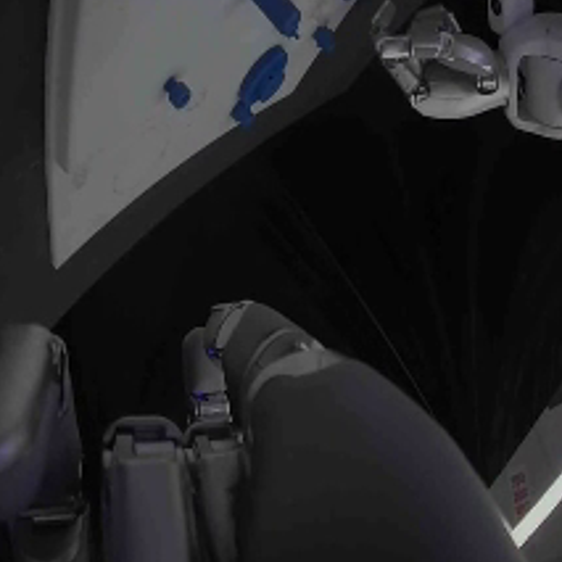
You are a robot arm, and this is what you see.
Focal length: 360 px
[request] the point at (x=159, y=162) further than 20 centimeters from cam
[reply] yes
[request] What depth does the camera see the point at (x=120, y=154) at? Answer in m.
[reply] About 0.246 meters.
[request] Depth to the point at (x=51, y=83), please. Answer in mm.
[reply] It's 150 millimeters away.
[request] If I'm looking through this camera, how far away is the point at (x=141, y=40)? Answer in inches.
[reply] 6.5 inches from the camera.
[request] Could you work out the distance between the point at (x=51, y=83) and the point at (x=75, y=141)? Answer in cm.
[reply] 3.0 centimeters or so.
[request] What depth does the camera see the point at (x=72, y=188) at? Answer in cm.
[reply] Its depth is about 21.9 centimeters.
